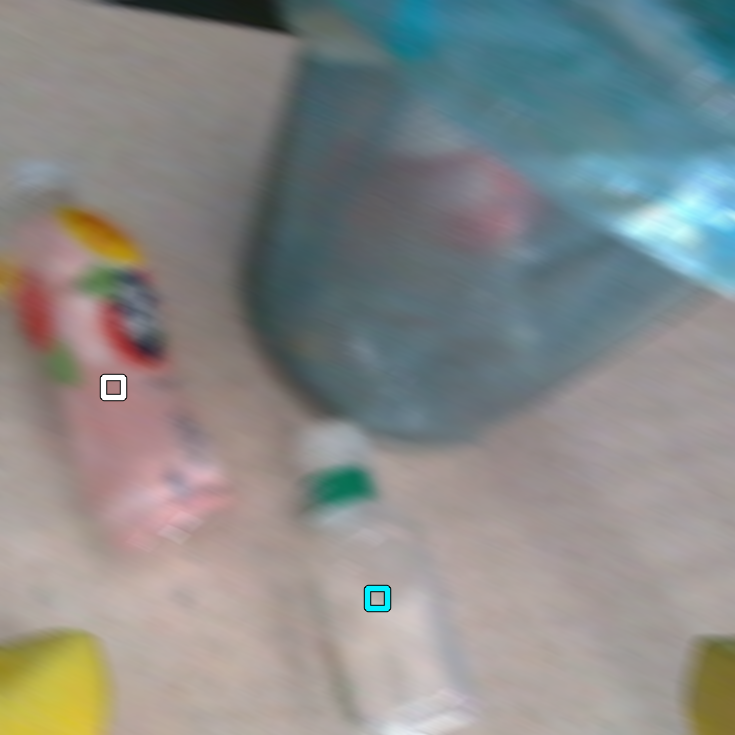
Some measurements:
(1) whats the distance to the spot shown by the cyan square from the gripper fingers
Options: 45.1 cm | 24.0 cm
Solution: 24.0 cm
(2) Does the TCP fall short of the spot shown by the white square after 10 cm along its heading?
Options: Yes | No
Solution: Yes
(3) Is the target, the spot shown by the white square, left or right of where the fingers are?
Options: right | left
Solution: left
